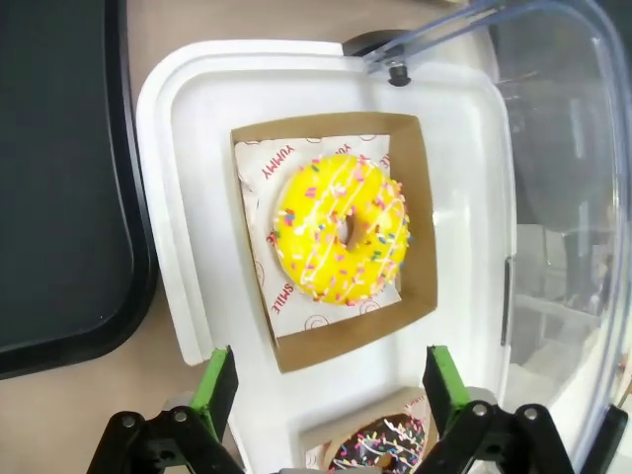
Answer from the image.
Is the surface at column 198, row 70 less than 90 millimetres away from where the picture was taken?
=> no
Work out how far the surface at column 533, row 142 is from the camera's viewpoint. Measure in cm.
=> ~33.0 centimetres
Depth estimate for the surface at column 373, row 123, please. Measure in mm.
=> ~221 millimetres
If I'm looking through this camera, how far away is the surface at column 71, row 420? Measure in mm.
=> ~173 millimetres
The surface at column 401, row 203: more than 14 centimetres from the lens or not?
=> yes
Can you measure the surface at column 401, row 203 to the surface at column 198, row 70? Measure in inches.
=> ~5.7 inches
